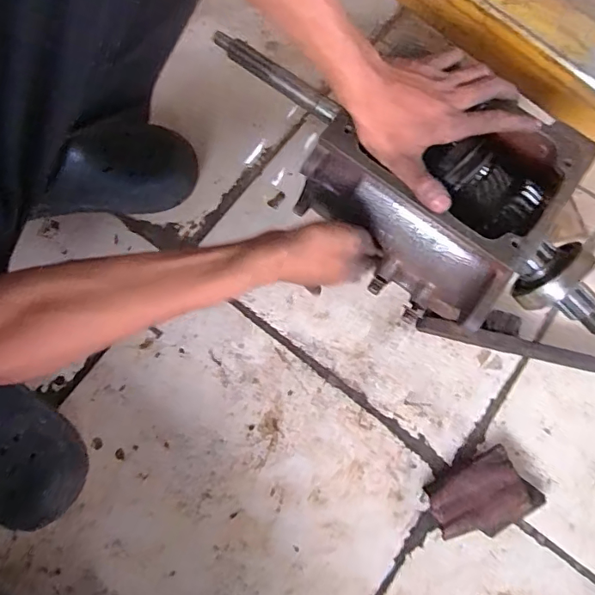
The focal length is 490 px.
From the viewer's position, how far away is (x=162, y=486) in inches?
22.18

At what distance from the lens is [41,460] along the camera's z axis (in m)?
0.501

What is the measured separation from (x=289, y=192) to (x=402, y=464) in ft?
1.171

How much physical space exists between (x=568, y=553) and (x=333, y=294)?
0.370 meters

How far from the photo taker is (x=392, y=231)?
0.460 metres

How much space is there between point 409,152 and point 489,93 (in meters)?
0.091

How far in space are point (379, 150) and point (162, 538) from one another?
466 millimetres

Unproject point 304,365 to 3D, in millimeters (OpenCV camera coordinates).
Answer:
(7, 79, 600)

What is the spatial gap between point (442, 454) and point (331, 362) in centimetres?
15.9

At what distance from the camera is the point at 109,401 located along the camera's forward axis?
0.573m

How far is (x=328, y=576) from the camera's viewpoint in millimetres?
556

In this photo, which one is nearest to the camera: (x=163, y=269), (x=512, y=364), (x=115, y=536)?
(x=163, y=269)

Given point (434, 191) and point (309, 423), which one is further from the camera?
point (309, 423)

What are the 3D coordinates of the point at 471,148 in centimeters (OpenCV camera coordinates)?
(16.5, -14.3, 47.0)

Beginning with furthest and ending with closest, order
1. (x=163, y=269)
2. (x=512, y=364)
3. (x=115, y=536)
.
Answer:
(x=512, y=364) → (x=115, y=536) → (x=163, y=269)

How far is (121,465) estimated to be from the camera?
1.845 feet

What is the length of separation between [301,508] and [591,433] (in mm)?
343

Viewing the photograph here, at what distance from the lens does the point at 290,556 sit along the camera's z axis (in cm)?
55.7

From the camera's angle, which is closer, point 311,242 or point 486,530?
point 311,242

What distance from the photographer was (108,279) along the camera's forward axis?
1.209ft

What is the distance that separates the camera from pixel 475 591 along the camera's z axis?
0.561 metres

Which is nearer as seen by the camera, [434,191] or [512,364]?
[434,191]

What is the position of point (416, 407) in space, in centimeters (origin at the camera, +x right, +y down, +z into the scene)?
(13.6, 12.5, 60.0)
